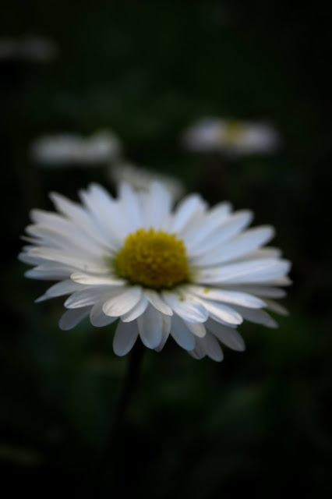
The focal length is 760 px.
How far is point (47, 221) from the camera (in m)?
0.071
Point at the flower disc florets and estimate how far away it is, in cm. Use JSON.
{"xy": [153, 260], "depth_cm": 7.1}
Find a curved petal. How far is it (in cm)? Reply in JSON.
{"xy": [150, 327], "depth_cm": 6.4}
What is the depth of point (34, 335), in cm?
9.5
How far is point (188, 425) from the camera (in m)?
0.089
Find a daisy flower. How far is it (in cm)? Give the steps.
Position in the image: (157, 267)
Endpoints: (26, 238), (284, 292)
Apparent size = sqrt((284 - 26)^2 + (292 - 238)^2) = 264 px
True size ≈ 2.5 cm
Distance from the camera = focal length * true size / apparent size = 760 * 2.5 / 264 = 7.2 cm
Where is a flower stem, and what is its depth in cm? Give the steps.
Position in the image: (120, 411)
Endpoints: (97, 481), (142, 344)
Apparent size = sqrt((142 - 97)^2 + (481 - 344)^2) = 144 px
True size ≈ 1.3 cm
Distance from the camera = focal length * true size / apparent size = 760 * 1.3 / 144 = 6.9 cm
